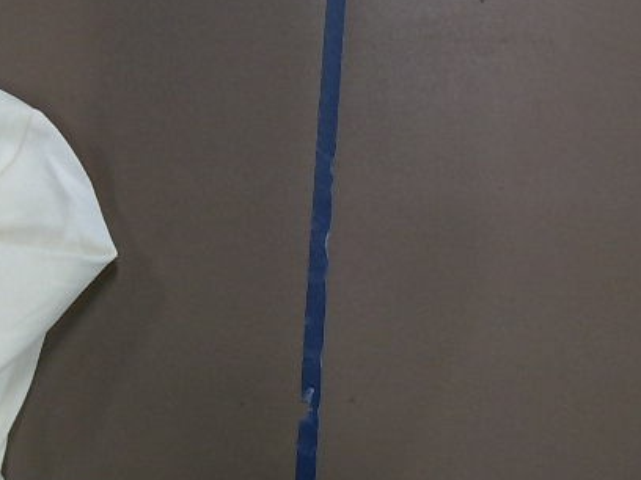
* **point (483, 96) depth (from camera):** 14.8 inches
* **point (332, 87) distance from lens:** 14.9 inches
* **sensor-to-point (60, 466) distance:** 14.2 inches
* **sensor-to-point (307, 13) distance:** 15.1 inches
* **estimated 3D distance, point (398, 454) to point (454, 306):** 3.1 inches
